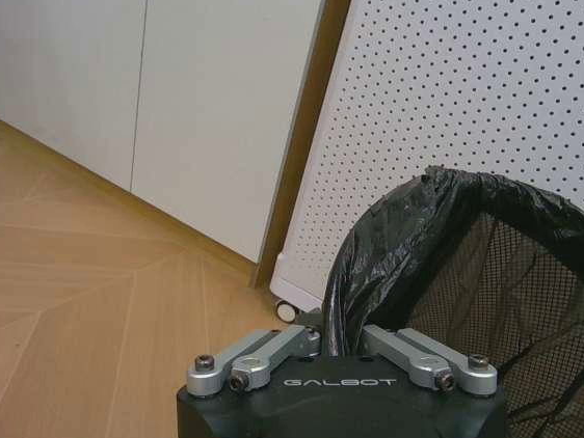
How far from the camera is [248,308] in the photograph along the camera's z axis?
0.850 m

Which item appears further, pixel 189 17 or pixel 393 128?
pixel 189 17

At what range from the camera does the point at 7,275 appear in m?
0.759

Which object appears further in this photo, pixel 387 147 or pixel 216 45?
pixel 216 45

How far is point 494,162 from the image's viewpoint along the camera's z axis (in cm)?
56.2

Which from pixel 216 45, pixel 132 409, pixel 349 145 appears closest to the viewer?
pixel 132 409

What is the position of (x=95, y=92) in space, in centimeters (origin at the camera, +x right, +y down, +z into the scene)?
(-46.9, -30.1, 99.0)

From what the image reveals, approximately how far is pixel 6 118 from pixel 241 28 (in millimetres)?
861

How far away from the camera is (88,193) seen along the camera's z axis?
1.103 m

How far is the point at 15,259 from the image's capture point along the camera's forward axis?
80.4cm

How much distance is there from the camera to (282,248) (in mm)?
883

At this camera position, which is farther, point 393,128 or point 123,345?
point 123,345

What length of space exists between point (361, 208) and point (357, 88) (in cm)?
19.1

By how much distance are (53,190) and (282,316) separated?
0.701 m

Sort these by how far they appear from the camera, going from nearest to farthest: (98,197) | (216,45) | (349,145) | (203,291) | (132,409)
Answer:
1. (132,409)
2. (349,145)
3. (216,45)
4. (203,291)
5. (98,197)

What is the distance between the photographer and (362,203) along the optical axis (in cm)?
68.1

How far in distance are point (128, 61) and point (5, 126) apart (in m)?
0.614

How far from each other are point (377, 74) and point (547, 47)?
0.222 metres

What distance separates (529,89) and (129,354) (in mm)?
709

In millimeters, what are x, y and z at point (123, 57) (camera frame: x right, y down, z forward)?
(-372, -357, 915)

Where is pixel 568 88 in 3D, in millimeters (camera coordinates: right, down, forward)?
(347, -164, 499)

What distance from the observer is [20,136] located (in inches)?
48.34

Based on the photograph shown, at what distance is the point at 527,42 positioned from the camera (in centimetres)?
51.0
